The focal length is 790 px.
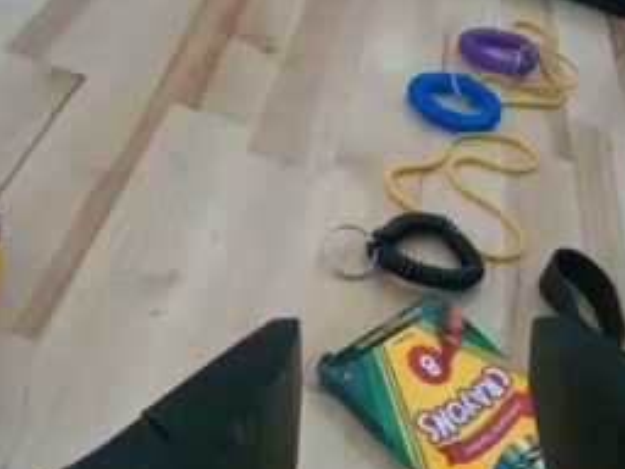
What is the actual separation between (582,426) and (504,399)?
0.222m

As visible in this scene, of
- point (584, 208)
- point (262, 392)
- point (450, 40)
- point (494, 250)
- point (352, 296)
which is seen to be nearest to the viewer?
point (262, 392)

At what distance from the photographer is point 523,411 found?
301 mm

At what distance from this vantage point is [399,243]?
36.7 centimetres

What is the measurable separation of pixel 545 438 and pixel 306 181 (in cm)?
28.9

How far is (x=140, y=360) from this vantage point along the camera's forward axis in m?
0.292

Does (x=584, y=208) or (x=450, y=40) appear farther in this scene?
(x=450, y=40)

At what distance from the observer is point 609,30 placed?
0.587m

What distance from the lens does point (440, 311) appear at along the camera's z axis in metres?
0.328

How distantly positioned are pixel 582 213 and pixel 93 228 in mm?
252

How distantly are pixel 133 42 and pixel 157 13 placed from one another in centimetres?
3.4

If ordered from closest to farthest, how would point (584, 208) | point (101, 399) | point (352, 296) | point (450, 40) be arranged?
1. point (101, 399)
2. point (352, 296)
3. point (584, 208)
4. point (450, 40)

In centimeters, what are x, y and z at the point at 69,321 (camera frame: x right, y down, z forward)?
(-8.9, 3.2, 29.6)

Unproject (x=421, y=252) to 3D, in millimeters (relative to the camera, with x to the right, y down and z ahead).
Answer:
(51, 8, 367)

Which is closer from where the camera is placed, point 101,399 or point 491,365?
point 101,399

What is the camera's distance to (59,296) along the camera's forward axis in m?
0.302

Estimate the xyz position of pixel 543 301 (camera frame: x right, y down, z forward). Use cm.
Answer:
(10.8, 3.1, 36.5)

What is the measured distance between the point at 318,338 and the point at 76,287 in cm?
9.6

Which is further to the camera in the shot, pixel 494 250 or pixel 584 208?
pixel 584 208

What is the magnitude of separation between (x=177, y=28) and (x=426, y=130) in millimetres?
151

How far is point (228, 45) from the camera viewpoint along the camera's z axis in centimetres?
44.7

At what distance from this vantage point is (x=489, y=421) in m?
0.294

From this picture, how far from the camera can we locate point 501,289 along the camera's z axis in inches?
14.31
